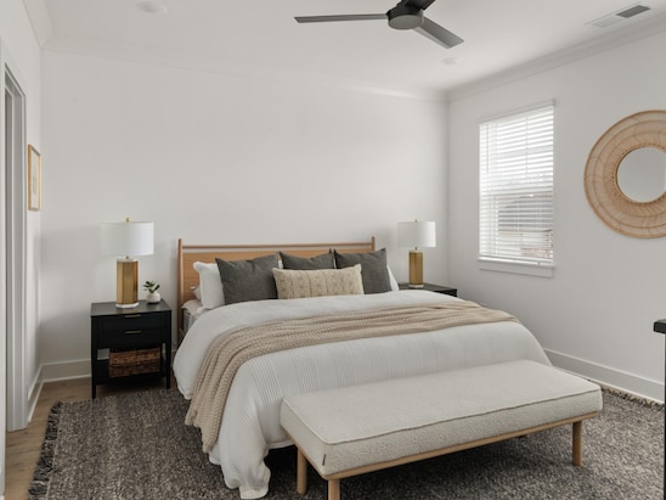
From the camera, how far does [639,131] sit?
360cm

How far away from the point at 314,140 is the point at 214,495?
11.1 ft

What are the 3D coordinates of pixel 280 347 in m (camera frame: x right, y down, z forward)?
(-0.27, 0.50, 2.53)

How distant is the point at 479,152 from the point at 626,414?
279cm

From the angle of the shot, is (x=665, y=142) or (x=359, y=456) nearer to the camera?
(x=359, y=456)

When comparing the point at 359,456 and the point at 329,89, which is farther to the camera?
the point at 329,89

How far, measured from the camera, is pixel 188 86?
4251 mm

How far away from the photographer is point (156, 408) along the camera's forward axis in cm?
331

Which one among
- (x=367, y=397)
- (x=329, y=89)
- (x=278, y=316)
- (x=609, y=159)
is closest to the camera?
(x=367, y=397)

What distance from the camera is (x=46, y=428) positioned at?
2.93 meters

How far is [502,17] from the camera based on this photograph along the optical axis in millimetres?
3440

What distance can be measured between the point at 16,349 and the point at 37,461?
70cm

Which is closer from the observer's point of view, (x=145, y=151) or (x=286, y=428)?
(x=286, y=428)

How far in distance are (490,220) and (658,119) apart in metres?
1.78

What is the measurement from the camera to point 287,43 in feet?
12.8

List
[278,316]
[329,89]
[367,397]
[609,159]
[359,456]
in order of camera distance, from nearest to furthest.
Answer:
[359,456]
[367,397]
[278,316]
[609,159]
[329,89]

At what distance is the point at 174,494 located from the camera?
88.5 inches

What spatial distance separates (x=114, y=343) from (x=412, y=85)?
3.75 m

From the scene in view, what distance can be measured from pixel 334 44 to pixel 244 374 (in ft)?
9.05

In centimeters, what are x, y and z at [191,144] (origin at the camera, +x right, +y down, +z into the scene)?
(-124, -92, 427)

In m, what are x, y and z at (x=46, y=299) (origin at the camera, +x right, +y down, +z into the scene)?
(-2.24, 0.39, 3.81)

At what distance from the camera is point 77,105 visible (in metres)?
3.87

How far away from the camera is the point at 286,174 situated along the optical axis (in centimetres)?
467
